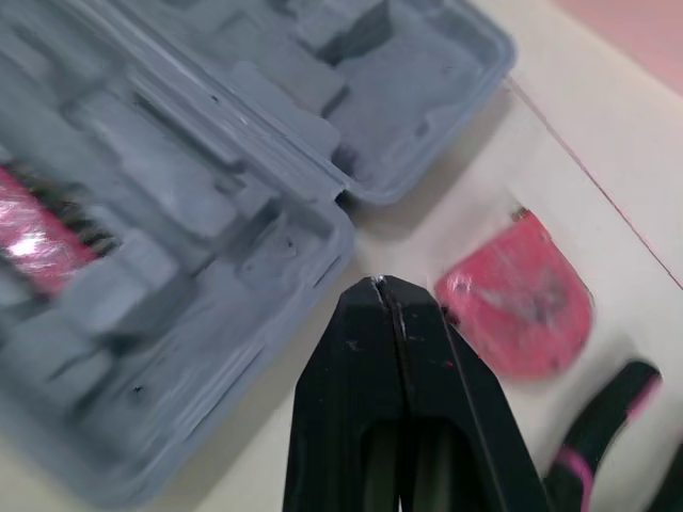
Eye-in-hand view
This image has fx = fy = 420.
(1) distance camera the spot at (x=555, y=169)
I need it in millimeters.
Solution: 215 mm
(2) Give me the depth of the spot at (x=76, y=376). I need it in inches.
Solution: 5.0 in
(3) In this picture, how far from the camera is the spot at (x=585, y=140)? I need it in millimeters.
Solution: 226 mm
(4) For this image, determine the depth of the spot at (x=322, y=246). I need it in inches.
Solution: 6.4 in
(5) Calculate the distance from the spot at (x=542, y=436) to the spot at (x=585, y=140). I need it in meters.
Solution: 0.157 m
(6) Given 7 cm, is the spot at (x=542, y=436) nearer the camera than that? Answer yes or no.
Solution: No
